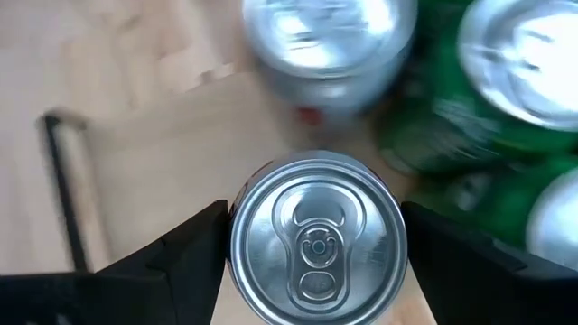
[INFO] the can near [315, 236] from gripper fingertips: 0.02 m
